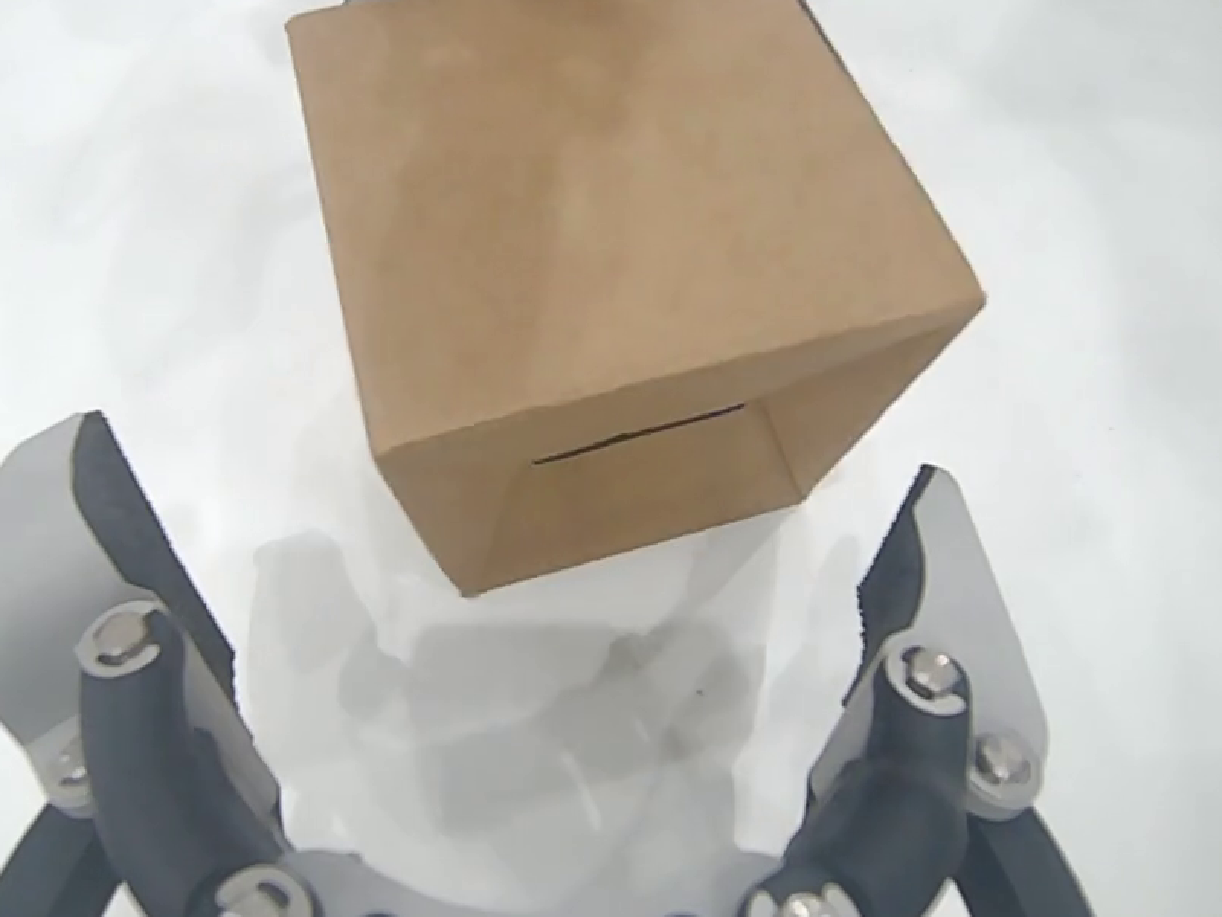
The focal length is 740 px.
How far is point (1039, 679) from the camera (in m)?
0.149
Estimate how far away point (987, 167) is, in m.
0.205
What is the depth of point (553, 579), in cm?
16.1
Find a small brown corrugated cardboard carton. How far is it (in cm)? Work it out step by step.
Location: (641, 260)
Endpoints: (344, 316), (903, 160)
Size in pixels = sqrt((903 - 344)^2 + (316 - 160)^2) = 580 px
Physical size: about 8.0 cm
Distance from the camera = focal length * physical size / size in pixels = 740 * 8.0 / 580 = 10.2 cm
